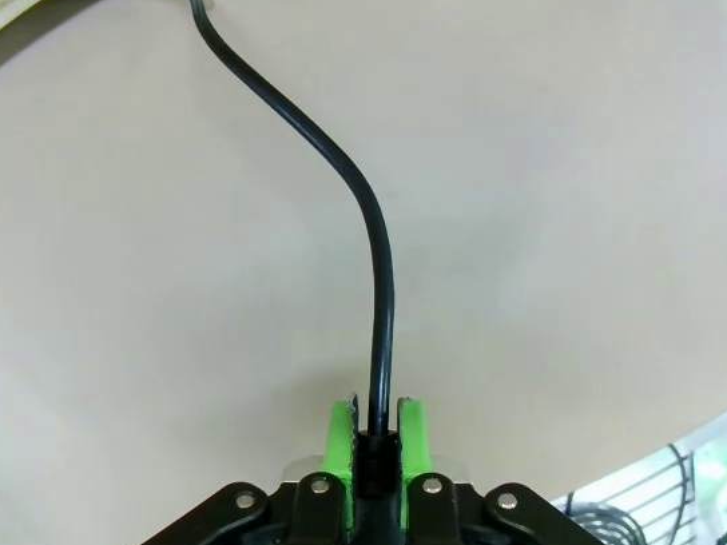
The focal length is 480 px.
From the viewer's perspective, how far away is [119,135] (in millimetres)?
253

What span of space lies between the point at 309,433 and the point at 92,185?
193mm

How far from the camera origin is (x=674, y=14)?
0.813 feet

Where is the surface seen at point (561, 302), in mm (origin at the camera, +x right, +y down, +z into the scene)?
(111, 16, 255)

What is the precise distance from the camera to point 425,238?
0.25 m

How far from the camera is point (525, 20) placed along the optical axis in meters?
0.25

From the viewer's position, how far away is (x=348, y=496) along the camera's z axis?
104 mm

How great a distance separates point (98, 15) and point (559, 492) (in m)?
0.42

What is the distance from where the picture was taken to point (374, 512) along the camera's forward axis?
12.1 cm

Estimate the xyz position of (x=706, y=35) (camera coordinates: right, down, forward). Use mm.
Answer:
(239, -170, 248)

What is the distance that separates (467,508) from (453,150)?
0.20m

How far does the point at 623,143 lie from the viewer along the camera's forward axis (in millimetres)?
252

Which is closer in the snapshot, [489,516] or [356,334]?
[489,516]

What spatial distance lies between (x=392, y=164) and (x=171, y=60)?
144 mm

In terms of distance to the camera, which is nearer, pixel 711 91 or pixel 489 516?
pixel 489 516

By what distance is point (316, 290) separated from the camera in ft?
0.84

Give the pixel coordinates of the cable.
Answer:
(385, 289)
